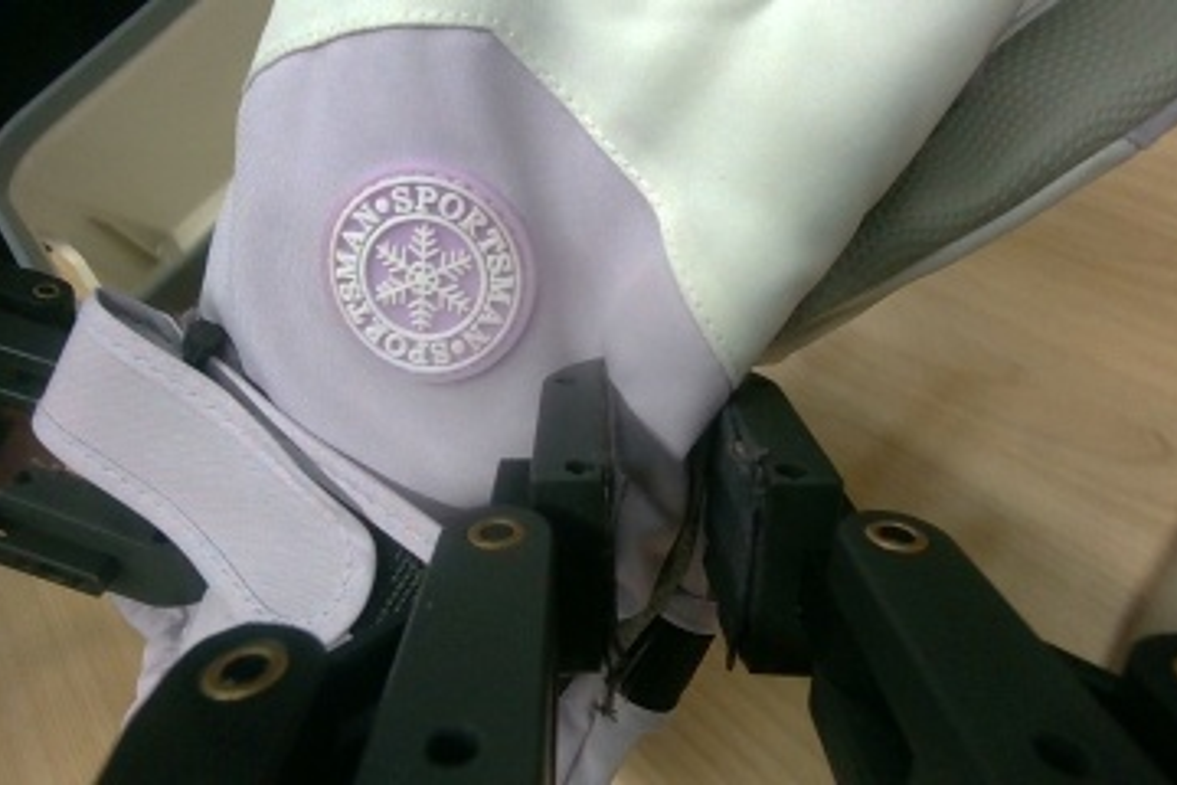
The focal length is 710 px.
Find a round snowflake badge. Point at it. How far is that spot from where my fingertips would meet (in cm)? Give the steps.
Where the fingertips would meet: at (640, 433), depth: about 11.2 cm
Round snowflake badge: at (429, 276), depth: about 8.8 cm
Forward = object depth - fingertip depth = 8.8 - 11.2 = -2.4 cm
Right of the fingertips: about -2.8 cm
Down from the fingertips: about -2.1 cm
Distance = sqrt(forward^2 + right^2 + down^2) = sqrt((-2.4)^2 + (-2.8)^2 + (-2.1)^2) = 4.2 cm
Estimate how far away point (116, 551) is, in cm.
13.3
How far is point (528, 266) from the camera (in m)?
0.088
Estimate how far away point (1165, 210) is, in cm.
22.7
